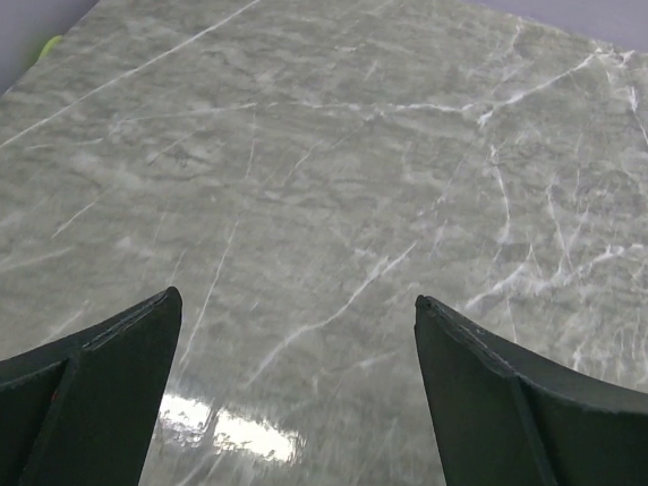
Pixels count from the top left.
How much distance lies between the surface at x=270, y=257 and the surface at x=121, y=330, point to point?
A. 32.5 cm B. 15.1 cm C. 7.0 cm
B
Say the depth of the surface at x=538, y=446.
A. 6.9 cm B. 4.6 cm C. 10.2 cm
A
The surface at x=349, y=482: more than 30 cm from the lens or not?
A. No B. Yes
A
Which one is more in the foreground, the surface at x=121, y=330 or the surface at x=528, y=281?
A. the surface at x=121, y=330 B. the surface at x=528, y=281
A
